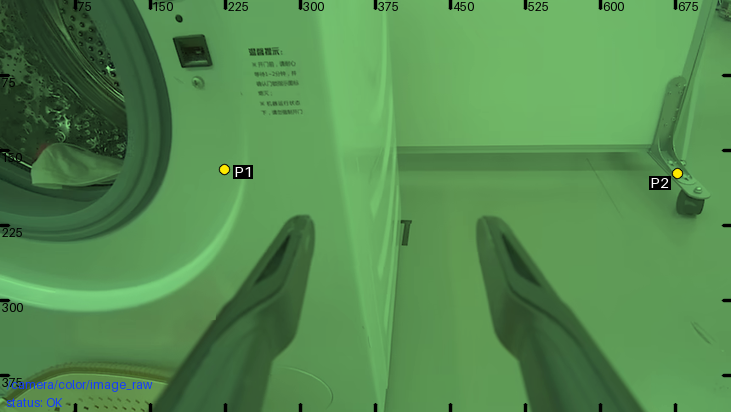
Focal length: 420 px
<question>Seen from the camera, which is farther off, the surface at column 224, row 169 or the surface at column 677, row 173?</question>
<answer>The surface at column 677, row 173, I'd say.</answer>
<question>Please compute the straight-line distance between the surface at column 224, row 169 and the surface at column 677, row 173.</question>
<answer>Close to 34 inches.</answer>
